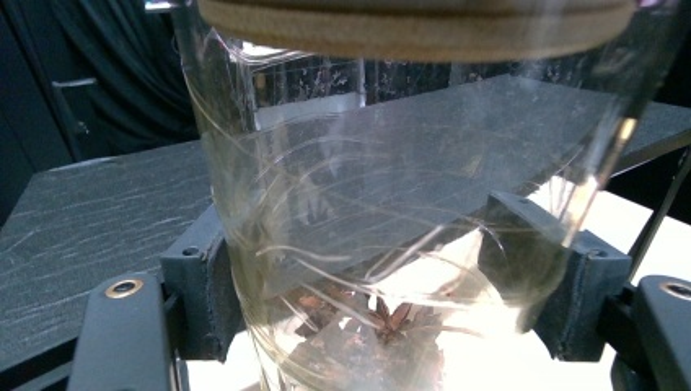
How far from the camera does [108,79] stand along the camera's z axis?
173.4 cm

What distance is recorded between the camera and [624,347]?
67 millimetres

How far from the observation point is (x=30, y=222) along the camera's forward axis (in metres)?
0.197

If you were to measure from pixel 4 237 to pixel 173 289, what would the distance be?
0.604 ft

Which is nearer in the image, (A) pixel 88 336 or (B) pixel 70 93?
(A) pixel 88 336

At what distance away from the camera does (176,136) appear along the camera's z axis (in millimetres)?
2042

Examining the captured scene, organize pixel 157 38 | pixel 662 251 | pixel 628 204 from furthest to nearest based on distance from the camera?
pixel 157 38, pixel 628 204, pixel 662 251

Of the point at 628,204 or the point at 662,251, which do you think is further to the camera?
the point at 628,204

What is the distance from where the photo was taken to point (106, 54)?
1.716 meters

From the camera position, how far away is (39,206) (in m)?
0.212

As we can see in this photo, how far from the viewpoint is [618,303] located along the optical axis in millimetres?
70

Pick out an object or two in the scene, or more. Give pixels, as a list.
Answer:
- jar (391,237)

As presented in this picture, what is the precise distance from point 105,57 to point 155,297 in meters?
2.124

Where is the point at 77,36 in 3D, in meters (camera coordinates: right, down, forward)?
(-1.226, -0.727, 1.602)

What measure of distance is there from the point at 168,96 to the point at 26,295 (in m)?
2.040

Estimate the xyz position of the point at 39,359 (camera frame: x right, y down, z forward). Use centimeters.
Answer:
(-10.6, 5.7, 12.2)

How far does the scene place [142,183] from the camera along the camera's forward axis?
233 millimetres

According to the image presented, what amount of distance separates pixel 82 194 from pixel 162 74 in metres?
1.953
